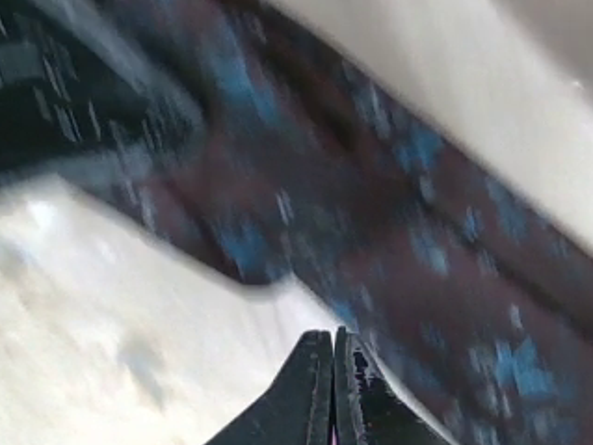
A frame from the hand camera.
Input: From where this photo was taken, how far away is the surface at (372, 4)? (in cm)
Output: Its depth is about 18.5 cm.
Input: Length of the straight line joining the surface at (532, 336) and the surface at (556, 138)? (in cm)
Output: That's roughly 4.7 cm.
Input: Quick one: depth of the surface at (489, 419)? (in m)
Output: It's 0.176 m away.
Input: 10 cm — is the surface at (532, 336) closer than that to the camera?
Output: No.
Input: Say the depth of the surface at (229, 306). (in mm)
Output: It's roughly 210 mm from the lens.
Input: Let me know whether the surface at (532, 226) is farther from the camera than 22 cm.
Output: No.
